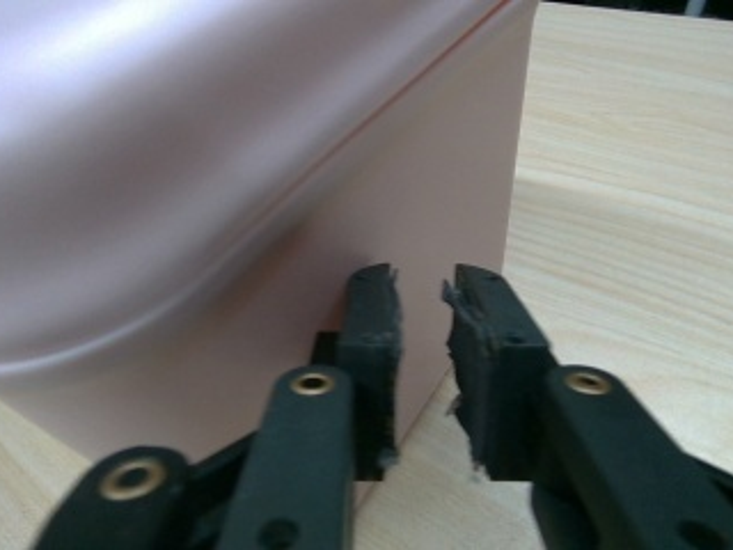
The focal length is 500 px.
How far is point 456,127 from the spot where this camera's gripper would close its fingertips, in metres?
0.046

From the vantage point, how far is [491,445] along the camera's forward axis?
0.078 m

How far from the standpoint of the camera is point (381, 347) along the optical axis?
0.076 metres

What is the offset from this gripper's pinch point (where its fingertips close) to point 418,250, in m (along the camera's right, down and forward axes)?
(0.002, -0.013, 0.020)

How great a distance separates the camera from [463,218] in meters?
0.160

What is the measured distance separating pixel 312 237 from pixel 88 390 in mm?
41

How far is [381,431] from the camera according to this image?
0.258 ft

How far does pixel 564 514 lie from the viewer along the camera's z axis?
0.068 metres

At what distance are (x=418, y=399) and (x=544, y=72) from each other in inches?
10.81

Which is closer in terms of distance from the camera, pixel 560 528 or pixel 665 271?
pixel 560 528

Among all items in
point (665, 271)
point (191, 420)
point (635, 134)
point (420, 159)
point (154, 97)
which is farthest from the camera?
point (635, 134)

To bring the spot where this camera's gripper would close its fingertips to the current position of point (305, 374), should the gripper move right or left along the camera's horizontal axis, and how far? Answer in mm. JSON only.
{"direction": "left", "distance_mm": 21}

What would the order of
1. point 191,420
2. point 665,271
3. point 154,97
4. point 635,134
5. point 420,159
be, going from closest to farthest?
point 154,97, point 191,420, point 420,159, point 665,271, point 635,134

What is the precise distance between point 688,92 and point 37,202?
36.1 centimetres

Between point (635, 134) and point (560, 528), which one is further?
point (635, 134)

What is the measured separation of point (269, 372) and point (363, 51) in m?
0.057

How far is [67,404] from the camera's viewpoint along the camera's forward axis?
74mm

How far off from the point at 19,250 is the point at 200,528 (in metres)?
0.040

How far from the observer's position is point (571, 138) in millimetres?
289

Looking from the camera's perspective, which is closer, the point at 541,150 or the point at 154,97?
the point at 154,97

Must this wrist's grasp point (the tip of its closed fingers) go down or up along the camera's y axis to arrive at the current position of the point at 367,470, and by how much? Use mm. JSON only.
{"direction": "down", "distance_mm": 25}

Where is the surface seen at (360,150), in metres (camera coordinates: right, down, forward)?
(-0.001, -0.021, 0.085)

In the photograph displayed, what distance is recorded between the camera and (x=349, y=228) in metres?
0.093

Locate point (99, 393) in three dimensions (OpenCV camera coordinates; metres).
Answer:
(-0.038, 0.017, 0.072)

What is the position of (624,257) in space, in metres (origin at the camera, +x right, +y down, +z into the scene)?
(0.117, -0.008, 0.221)

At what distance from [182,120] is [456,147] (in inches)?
3.21

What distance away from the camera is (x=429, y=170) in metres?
0.117
